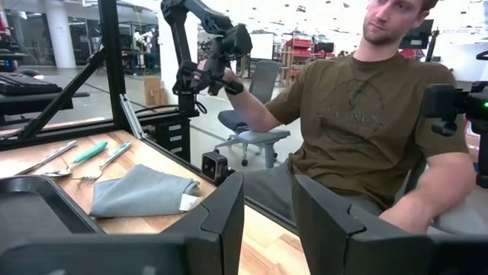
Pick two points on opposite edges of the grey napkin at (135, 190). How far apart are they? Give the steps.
Physical size ≈ 17.5 cm
Endpoints: (94, 192), (198, 188)
Apparent size = √((198 - 94)² + (192 - 188)²) = 104 px
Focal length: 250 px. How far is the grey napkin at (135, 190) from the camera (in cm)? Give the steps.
Distance from the camera = focal length · physical size / apparent size = 250 · 17.5 / 104 = 42.1 cm
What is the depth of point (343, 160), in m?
0.629
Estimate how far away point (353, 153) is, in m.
0.621
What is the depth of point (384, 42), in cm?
56.9
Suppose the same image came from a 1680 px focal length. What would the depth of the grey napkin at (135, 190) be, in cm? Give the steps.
Distance from the camera = focal length · physical size / apparent size = 1680 · 17.5 / 104 = 282.7 cm
